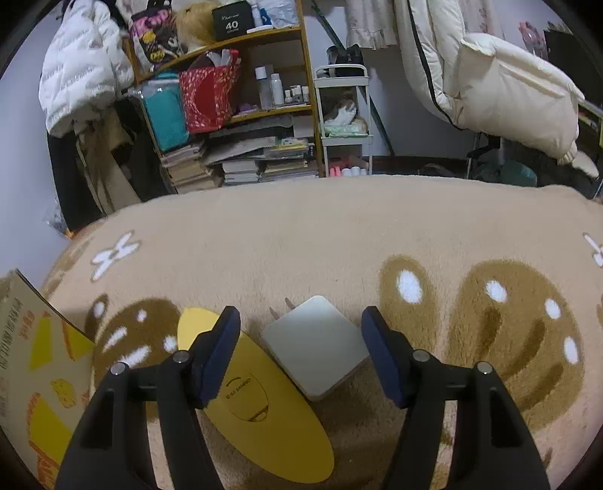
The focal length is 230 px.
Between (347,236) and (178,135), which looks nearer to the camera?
(347,236)

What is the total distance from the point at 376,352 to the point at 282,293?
0.320 feet

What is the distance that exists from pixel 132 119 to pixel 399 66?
1.285 metres

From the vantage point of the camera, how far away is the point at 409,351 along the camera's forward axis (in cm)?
7.5

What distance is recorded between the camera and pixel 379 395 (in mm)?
111

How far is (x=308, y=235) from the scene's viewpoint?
0.717 feet

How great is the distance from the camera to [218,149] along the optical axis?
2.906 feet

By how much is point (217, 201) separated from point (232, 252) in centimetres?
11.7

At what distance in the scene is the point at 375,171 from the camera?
1.157m

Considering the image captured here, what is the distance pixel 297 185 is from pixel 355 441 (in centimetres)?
27.8

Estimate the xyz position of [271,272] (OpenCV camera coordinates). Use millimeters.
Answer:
(-24, 18, 190)

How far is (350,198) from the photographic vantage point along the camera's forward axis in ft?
0.848

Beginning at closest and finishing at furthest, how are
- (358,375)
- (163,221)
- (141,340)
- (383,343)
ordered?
1. (383,343)
2. (358,375)
3. (141,340)
4. (163,221)

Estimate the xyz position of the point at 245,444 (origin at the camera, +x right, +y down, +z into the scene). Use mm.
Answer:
(-30, 105, 90)

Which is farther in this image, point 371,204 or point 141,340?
point 371,204

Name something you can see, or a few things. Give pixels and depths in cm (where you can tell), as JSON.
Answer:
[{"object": "white plug adapter", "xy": [314, 348], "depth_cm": 11.7}, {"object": "white duvet", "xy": [501, 87]}, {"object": "beige fleece blanket", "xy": [339, 234], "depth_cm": 21.4}, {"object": "cluttered shelf", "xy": [263, 112], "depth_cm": 75.8}]

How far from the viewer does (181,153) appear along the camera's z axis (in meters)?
0.815

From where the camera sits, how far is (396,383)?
64 millimetres
